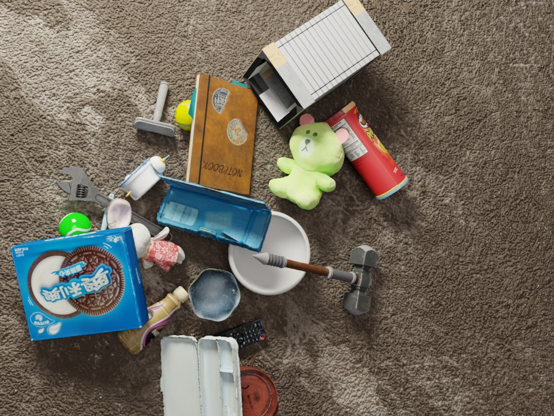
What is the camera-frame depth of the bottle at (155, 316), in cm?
110.1
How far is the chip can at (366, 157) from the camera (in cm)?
117.8
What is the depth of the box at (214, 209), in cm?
106.5
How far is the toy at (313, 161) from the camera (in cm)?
114.9
